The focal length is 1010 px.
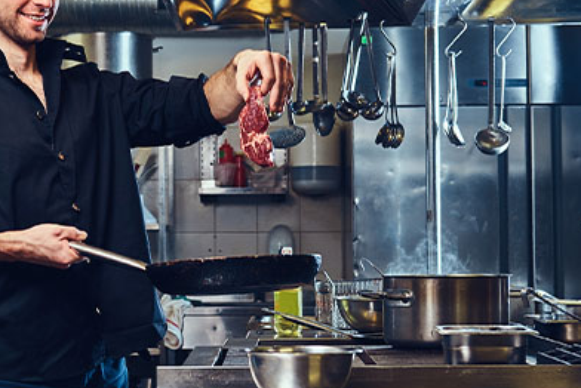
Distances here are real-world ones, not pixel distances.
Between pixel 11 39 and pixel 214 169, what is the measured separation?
3988mm

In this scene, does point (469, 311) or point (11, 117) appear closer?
point (11, 117)

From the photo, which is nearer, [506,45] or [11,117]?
[11,117]

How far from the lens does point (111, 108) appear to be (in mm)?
2014

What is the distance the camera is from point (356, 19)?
2.82 meters

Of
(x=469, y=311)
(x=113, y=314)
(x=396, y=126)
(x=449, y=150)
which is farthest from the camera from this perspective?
(x=449, y=150)

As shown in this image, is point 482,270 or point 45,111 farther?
point 482,270

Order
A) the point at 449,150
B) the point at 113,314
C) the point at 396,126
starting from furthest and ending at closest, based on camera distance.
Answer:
the point at 449,150 → the point at 396,126 → the point at 113,314

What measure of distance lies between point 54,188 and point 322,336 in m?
0.88

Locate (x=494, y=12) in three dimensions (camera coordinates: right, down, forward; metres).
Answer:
(0.53, -0.47, 2.68)

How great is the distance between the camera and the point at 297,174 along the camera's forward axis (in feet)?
19.1

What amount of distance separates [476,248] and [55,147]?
136 inches

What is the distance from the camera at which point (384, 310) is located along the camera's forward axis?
2375 mm

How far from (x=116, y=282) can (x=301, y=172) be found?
3959mm

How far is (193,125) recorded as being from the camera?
2.00 m

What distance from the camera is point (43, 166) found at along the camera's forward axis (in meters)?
1.86

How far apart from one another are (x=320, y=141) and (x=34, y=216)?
158 inches

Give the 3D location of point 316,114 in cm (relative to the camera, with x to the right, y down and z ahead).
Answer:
(9, -27, 343)

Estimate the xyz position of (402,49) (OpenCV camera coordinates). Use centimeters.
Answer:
(55, -71, 503)

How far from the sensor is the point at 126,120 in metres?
2.04

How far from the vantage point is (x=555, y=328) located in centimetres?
238

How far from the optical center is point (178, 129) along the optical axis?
201cm

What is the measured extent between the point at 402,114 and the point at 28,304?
11.3 ft
